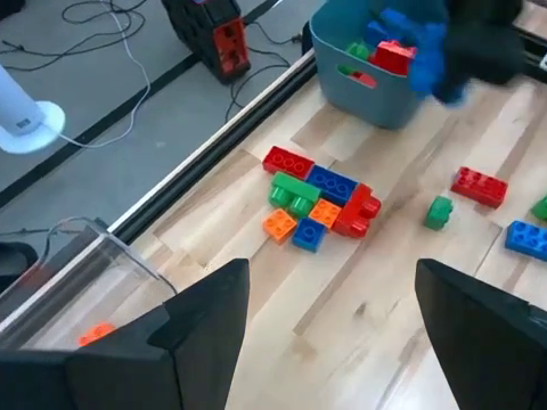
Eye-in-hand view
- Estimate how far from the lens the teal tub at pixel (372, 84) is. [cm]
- 49.3 cm
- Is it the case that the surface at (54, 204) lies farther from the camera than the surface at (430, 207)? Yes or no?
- Yes
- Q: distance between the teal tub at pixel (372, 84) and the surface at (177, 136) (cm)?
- 129.7 cm
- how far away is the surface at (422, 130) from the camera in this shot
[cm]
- 53.4 cm
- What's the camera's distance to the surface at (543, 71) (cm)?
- 55.1 cm
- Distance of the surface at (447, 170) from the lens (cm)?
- 49.7 cm
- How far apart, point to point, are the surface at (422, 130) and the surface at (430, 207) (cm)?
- 13.1 cm
